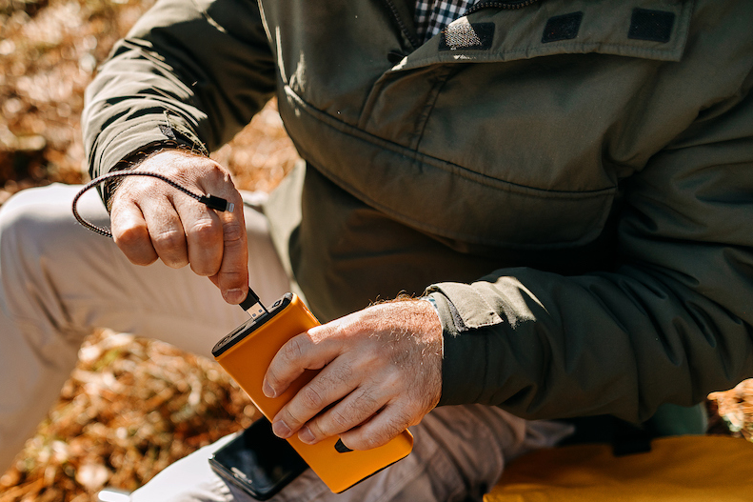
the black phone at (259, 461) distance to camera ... 692 millimeters.
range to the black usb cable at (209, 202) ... 588 millimeters.
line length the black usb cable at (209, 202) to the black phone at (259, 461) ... 237 millimeters.
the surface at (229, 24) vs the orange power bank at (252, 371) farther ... The surface at (229, 24).
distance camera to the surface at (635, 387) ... 591 millimeters.
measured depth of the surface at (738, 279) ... 576 millimeters.
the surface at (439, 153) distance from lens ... 629 millimeters.
